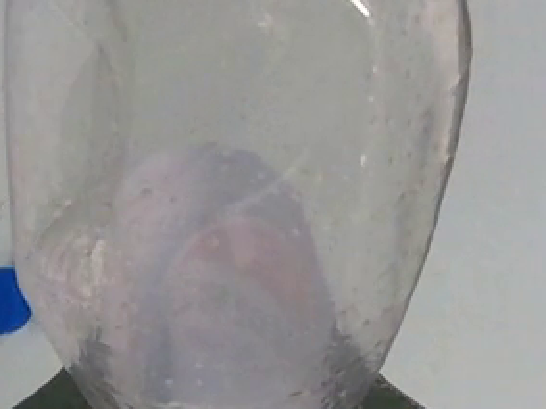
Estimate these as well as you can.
Question: Pixel (208, 404) — depth, in millimeters? Format: JSON
Answer: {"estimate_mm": 79}

Question: Pixel (416, 363) — depth, in millimeters? Format: JSON
Answer: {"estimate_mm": 333}

Question: Pixel (364, 114) — depth, in millimeters? Format: JSON
Answer: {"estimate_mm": 73}

Question: Pixel (93, 404) — depth, in millimeters? Format: JSON
Answer: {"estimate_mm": 96}

